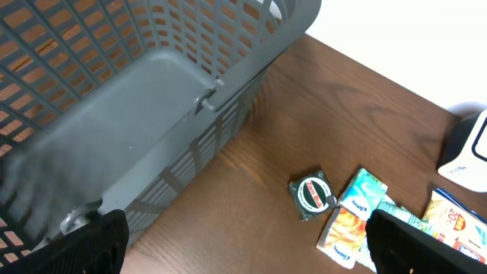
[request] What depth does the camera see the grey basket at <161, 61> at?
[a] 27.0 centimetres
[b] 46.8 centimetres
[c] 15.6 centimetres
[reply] [b]
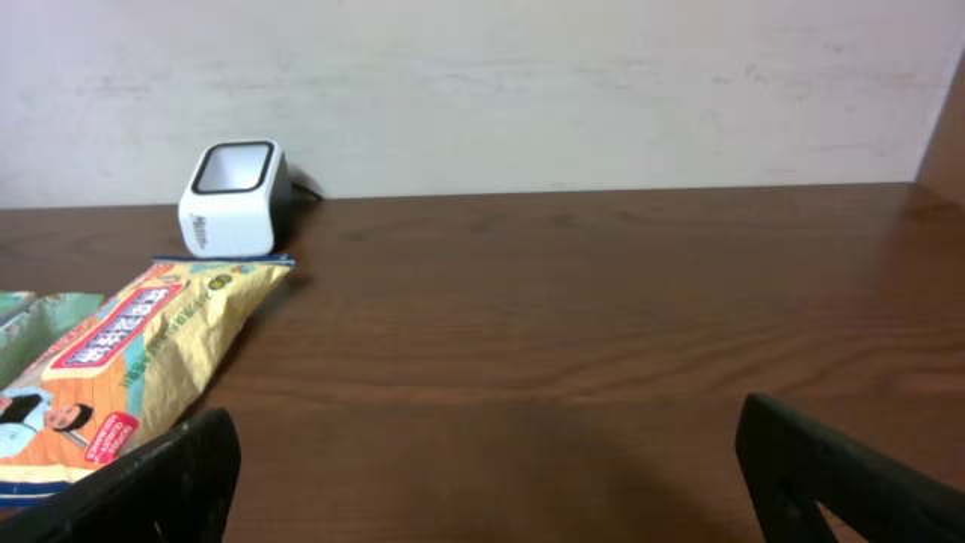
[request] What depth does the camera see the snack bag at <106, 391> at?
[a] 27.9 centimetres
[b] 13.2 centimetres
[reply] [a]
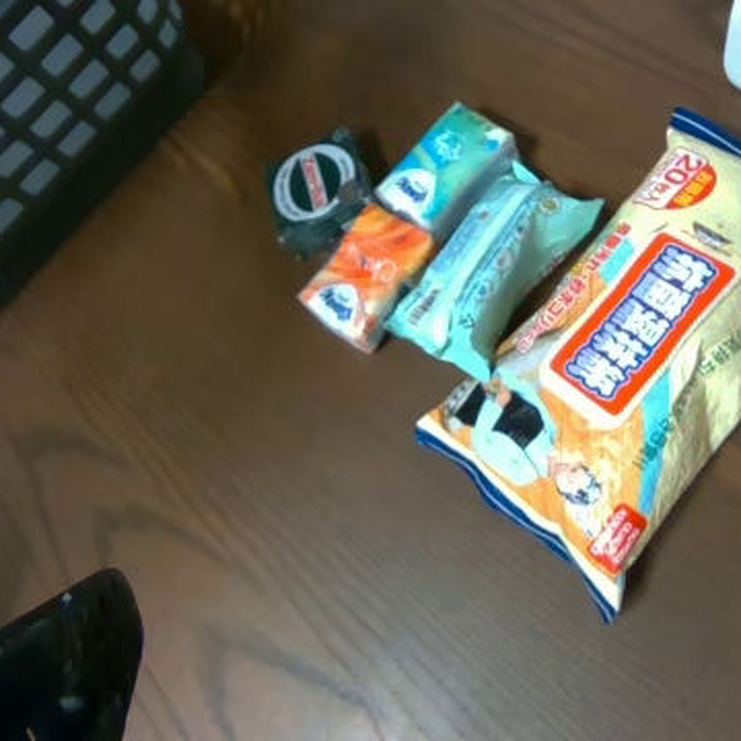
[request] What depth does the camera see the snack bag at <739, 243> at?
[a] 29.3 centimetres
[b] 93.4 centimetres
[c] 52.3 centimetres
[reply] [a]
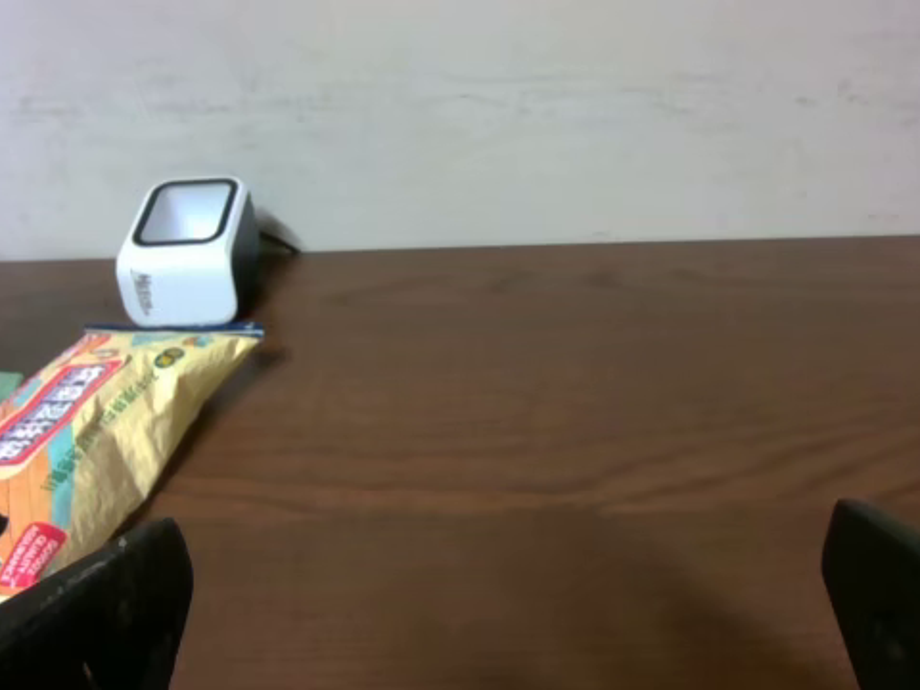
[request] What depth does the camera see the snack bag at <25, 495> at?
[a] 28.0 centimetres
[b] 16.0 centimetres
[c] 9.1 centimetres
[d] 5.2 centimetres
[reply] [a]
